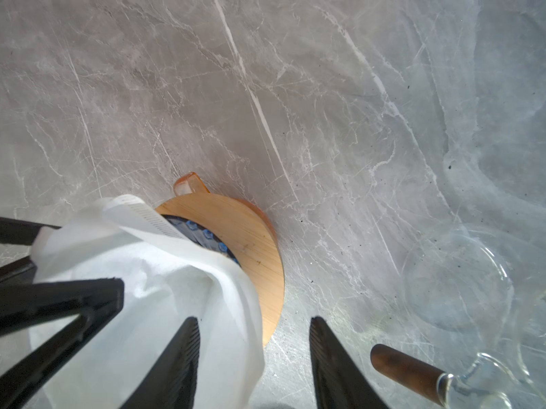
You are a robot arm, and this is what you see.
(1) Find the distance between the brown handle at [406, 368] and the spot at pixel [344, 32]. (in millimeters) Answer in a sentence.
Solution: My estimate is 305 millimeters.
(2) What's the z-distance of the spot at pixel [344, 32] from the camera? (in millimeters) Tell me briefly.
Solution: About 254 millimeters.
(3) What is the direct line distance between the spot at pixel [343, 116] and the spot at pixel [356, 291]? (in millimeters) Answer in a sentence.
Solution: It's about 178 millimeters.
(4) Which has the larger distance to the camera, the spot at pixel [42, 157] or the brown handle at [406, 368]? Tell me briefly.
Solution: the spot at pixel [42, 157]
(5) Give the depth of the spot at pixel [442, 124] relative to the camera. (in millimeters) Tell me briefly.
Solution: About 249 millimeters from the camera.
